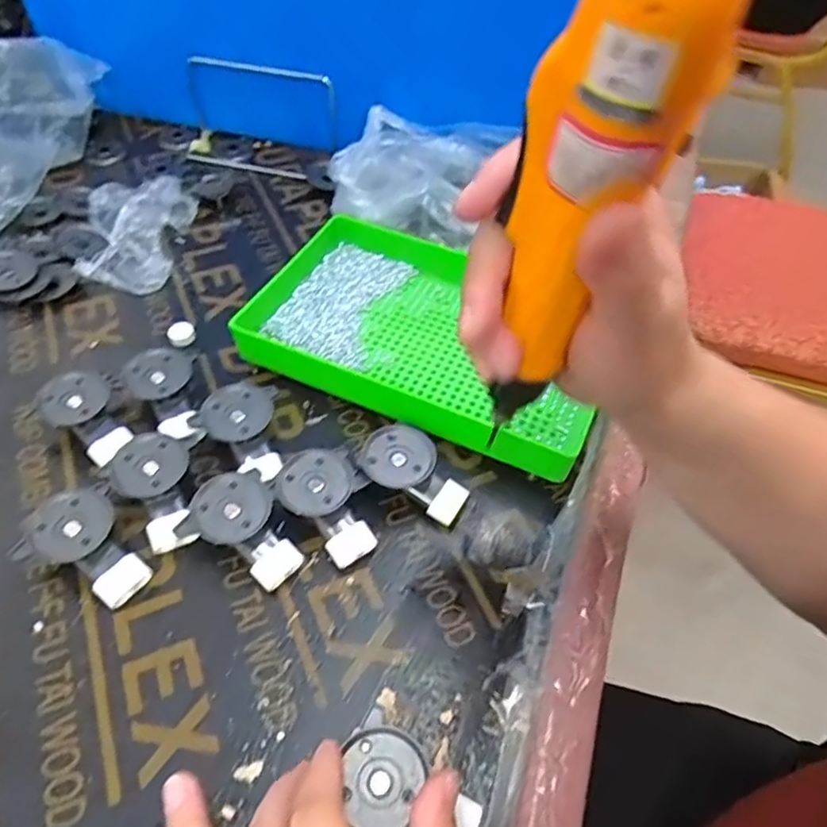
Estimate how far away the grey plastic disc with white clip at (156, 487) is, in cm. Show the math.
Edge pixels: (152, 432), (153, 554)
Actual span ≈ 7.2 cm
Span in the image = sqrt((153 - 152)^2 + (554 - 432)^2) = 122 px
Focal length ≈ 630 px
Depth = focal length * actual span / span in the image = 630 * 7.2 / 122 = 37.2 cm
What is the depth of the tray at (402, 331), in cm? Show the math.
Edge pixels: (261, 288), (594, 420)
Actual span ≈ 25.6 cm
Span in the image = sqrt((594 - 261)^2 + (420 - 288)^2) = 358 px
Depth = focal length * actual span / span in the image = 630 * 25.6 / 358 = 45.1 cm
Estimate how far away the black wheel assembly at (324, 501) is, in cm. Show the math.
Edge pixels: (294, 455), (369, 554)
Actual span ≈ 7.2 cm
Span in the image = sqrt((369 - 294)^2 + (554 - 455)^2) = 124 px
Depth = focal length * actual span / span in the image = 630 * 7.2 / 124 = 36.6 cm
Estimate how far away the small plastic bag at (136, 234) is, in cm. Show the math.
Edge pixels: (87, 210), (197, 210)
Actual span ≈ 9.3 cm
Span in the image = 197 - 87 = 110 px
Depth = focal length * actual span / span in the image = 630 * 9.3 / 110 = 53.3 cm
